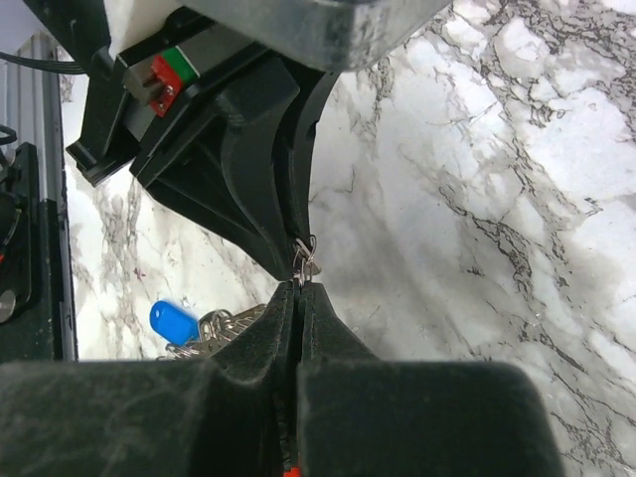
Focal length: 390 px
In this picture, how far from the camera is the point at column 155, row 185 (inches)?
6.5 inches
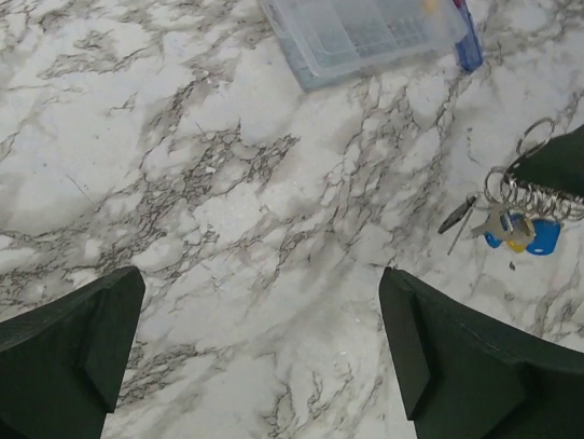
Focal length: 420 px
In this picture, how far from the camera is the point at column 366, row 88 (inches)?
17.4 inches
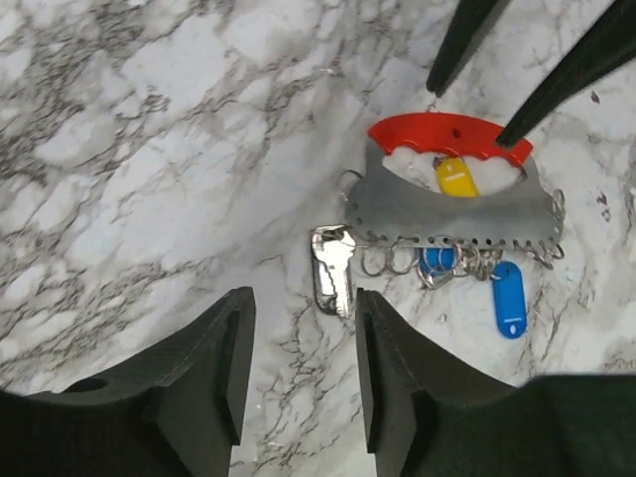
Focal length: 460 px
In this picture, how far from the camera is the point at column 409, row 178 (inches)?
11.1 inches
